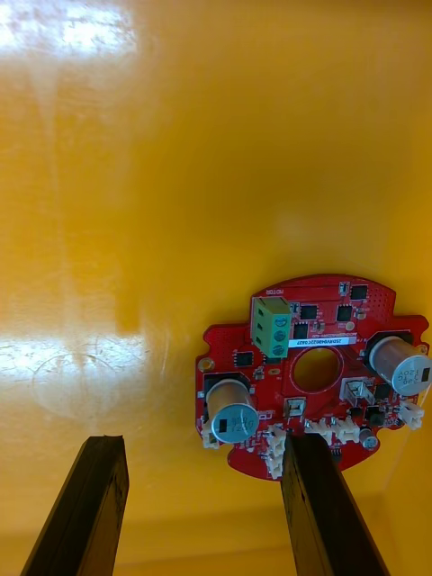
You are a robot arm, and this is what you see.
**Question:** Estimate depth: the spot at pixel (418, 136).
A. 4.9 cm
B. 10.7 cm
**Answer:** B

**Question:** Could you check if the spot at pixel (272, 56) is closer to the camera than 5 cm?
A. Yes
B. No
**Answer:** B

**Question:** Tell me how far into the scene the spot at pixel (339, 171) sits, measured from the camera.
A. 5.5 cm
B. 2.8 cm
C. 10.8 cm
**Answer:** C

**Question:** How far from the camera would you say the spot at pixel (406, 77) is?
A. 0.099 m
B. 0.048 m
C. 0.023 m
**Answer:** A

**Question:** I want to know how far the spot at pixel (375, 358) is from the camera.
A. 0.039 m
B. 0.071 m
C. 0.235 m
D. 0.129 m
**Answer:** D

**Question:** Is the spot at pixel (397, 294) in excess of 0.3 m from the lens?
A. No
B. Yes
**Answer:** A

